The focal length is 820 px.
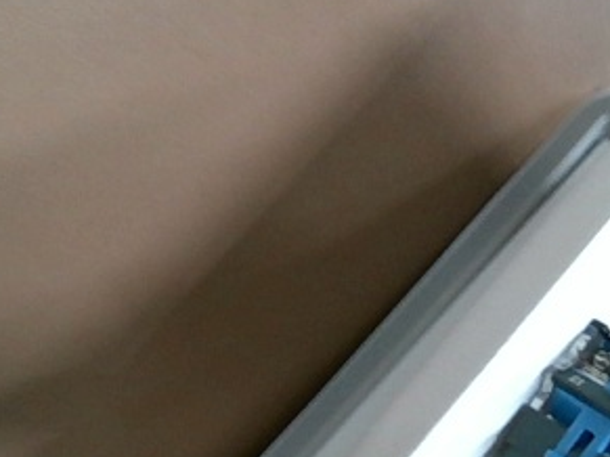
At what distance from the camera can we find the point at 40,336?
0.681ft

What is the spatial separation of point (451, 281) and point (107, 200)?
12.2 centimetres

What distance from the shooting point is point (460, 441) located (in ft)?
0.59

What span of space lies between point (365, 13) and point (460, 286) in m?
0.10

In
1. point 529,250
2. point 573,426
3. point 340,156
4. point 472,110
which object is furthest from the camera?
point 472,110

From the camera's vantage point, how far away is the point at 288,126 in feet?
0.72

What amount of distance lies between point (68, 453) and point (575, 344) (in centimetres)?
14.3

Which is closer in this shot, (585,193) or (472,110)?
(585,193)

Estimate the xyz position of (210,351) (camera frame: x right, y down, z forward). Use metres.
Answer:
(-0.028, 0.037, 0.243)

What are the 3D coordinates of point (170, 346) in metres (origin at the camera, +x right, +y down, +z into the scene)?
(-0.038, 0.034, 0.234)

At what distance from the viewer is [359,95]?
0.23m

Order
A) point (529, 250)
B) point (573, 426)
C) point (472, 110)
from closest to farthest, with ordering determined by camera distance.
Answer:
point (529, 250) < point (573, 426) < point (472, 110)

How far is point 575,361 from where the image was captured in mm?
194

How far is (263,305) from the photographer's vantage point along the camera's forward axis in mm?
247

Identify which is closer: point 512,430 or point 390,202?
point 512,430

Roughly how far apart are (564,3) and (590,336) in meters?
0.12

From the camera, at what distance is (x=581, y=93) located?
11.08 inches

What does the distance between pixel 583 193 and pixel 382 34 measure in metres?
0.08

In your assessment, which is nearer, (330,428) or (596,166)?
(596,166)

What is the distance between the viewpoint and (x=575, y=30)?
26.4 centimetres

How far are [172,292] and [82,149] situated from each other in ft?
0.17

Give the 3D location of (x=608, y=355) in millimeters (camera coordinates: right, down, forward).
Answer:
(73, 31, 192)

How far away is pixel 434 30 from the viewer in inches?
9.10
